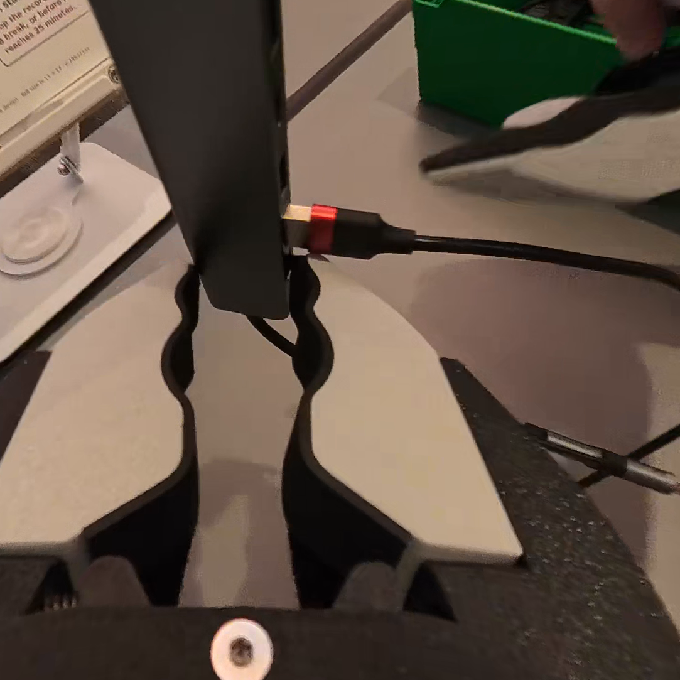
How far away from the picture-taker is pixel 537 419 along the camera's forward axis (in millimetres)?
323

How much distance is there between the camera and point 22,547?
58mm

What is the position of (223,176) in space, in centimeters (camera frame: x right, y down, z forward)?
(-2.4, -3.2, 9.3)

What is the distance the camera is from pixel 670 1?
16.8 cm

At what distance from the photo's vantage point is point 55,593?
5.9 centimetres

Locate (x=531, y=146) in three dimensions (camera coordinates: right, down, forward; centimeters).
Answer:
(4.3, -4.7, 12.7)

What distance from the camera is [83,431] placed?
73 mm

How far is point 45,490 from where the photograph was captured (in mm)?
64

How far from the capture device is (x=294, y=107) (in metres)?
0.476

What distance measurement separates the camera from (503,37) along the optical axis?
0.359 meters

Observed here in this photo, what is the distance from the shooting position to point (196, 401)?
13.14 inches
